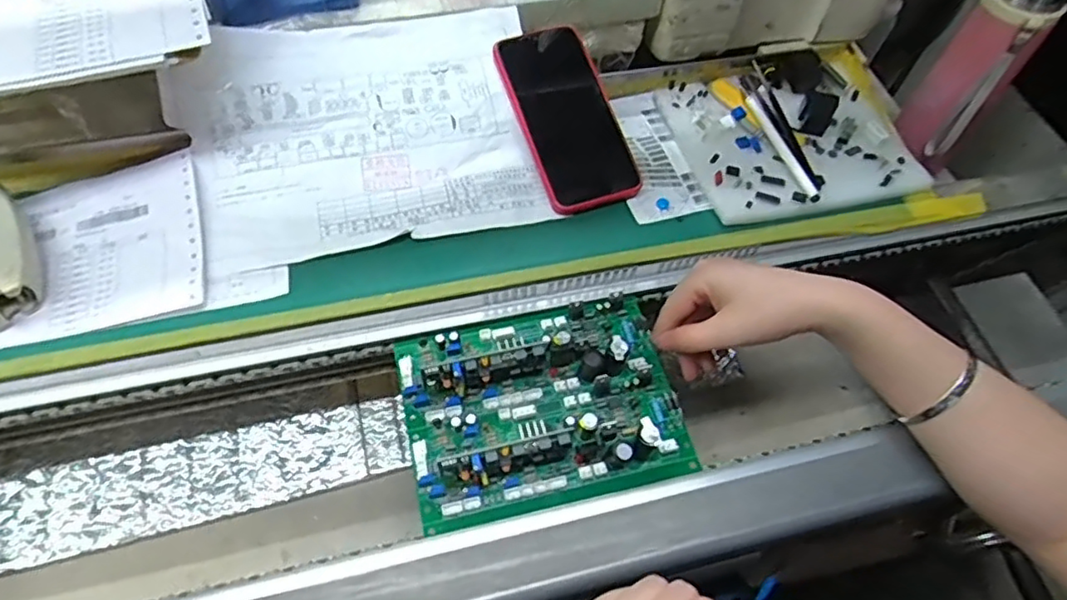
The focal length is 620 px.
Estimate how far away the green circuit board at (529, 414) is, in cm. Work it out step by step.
Edges: (407, 440), (668, 377)
Actual size across the line of sight ≈ 17.5 cm
Size in the image = √((668 - 407)² + (440 - 377)²) = 268 px
Distance from the camera = focal length · actual size / size in the image = 620 · 17.5 / 268 = 40.5 cm
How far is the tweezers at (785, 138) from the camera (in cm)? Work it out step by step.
Edges: (746, 74), (811, 198)
Actual size across the line of sight ≈ 11.8 cm
Size in the image = √((811 - 746)² + (198 - 74)²) = 140 px
Distance from the camera = focal length · actual size / size in the image = 620 · 11.8 / 140 = 52.3 cm
